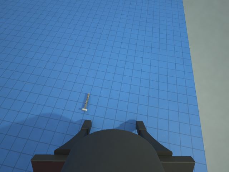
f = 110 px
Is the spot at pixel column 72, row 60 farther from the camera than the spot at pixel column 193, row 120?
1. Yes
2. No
1
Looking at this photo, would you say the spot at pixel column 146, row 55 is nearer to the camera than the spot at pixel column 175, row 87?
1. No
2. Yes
1
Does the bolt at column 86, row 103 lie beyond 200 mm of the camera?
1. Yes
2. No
2
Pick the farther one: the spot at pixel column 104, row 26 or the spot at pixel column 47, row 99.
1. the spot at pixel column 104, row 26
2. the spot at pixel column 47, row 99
1
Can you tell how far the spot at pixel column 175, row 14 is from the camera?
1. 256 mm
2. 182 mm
1
